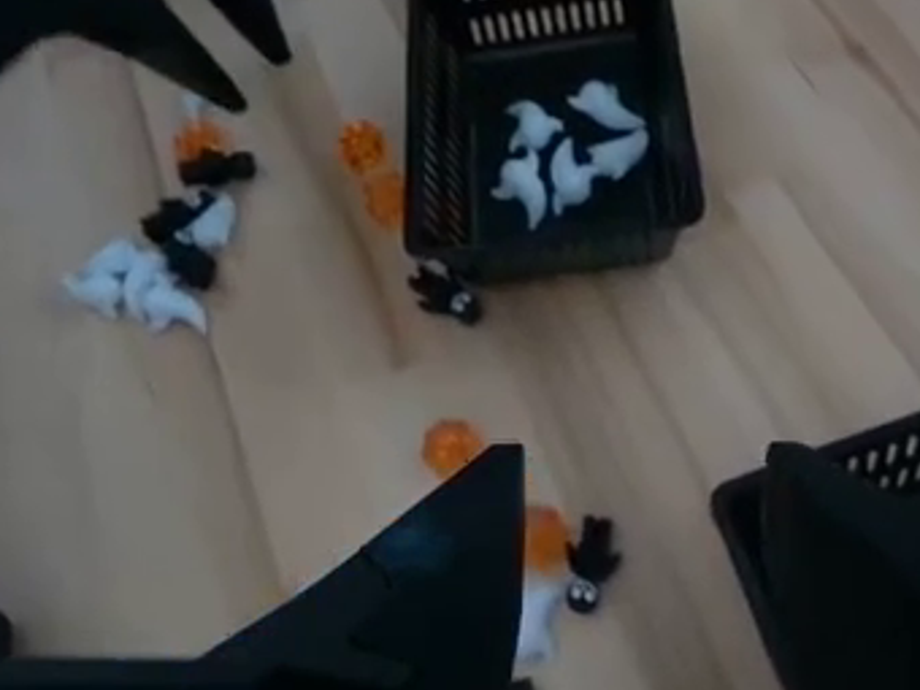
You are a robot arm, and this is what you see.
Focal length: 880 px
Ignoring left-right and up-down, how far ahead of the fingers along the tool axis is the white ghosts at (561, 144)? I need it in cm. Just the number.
30.1
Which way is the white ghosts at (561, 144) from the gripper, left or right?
left
